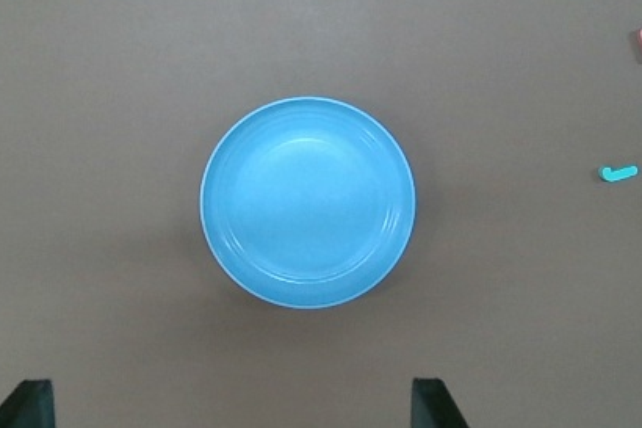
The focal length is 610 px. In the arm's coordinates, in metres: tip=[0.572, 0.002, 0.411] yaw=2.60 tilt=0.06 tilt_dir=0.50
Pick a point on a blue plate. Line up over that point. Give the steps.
Blue plate: at (307, 203)
Spot straight below the gripper: (275, 167)
Error right in the picture ≈ 0.030 m
Error up in the picture ≈ -0.034 m
Picture right, in the arm's axes = (cos(yaw), sin(yaw)) = (cos(2.60), sin(2.60)) = (-0.857, 0.516)
Picture up, in the arm's axes = (-sin(yaw), cos(yaw)) = (-0.516, -0.857)
Move = error right × picture right + error up × picture up = 0.030 × (-0.857, 0.516) + (-0.034) × (-0.516, -0.857) = (-0.008, 0.045) m
Target = tip + move = (0.572, 0.002) + (-0.008, 0.045) = (0.564, 0.047) m
Length of the move = √((-0.008)² + 0.045²) = 0.046 m
Lined up to begin with (within 0.02 m)? 0.046 ≥ 0.02, so no
